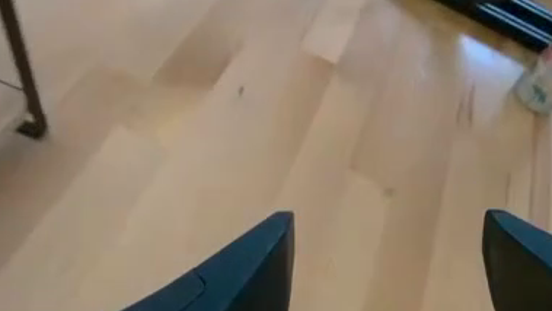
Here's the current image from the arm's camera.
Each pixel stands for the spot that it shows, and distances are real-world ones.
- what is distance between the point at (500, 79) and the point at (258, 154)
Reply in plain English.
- Straight-line distance, the point at (500, 79) to the point at (258, 154): 32.5 cm.
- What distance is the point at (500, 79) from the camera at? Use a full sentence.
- The point at (500, 79) appears at a camera distance of 53.8 cm.
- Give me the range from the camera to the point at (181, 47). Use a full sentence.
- The camera sees the point at (181, 47) at a depth of 45.3 cm.
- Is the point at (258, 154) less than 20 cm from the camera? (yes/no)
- No
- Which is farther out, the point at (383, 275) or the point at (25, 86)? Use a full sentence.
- Between the point at (383, 275) and the point at (25, 86), the object deeper in the scene is the point at (383, 275).
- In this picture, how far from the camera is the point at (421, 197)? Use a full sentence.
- From the look of it, the point at (421, 197) is 42.4 cm from the camera.
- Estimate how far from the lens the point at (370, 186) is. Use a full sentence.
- Measured from the camera, the point at (370, 186) is 41.8 cm away.
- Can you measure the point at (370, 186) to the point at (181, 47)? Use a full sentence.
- In the real scene, the point at (370, 186) and the point at (181, 47) are separated by 21.7 cm, point to point.
